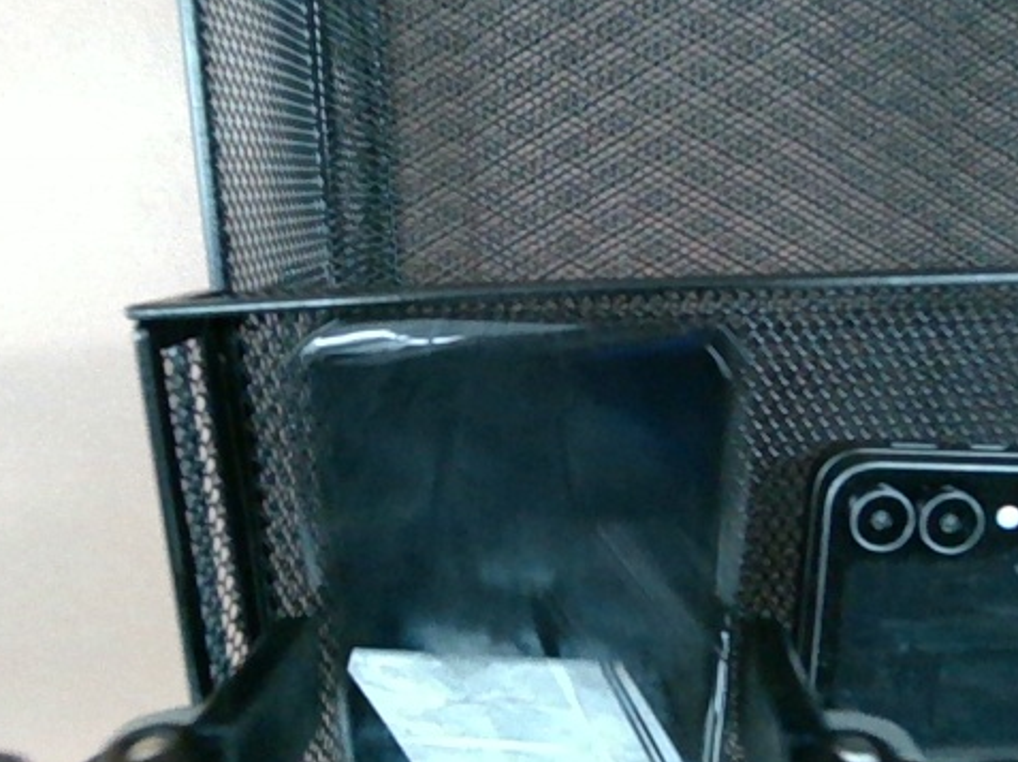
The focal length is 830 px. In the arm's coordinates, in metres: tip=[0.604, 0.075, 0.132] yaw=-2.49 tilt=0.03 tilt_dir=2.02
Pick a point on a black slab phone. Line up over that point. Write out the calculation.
Black slab phone: pixel (519, 558)
Where the gripper would land: (535, 649)
Offset right in the picture ≈ -0.002 m
Offset up in the picture ≈ 0.020 m
Picture right, in the arm's axes = (cos(yaw), sin(yaw)) = (cos(-2.49), sin(-2.49)) = (-0.795, -0.606)
Picture up, in the arm's axes = (-sin(yaw), cos(yaw)) = (0.606, -0.795)
Move = offset right × picture right + offset up × picture up = -0.002 × (-0.795, -0.606) + 0.020 × (0.606, -0.795) = (0.014, -0.015) m
Target = tip + move = (0.604, 0.075) + (0.014, -0.015) = (0.618, 0.060) m
Distance to move = √(0.014² + (-0.015)²) = 0.021 m
Already lined up (within 0.02 m)? 0.021 ≥ 0.02, so no
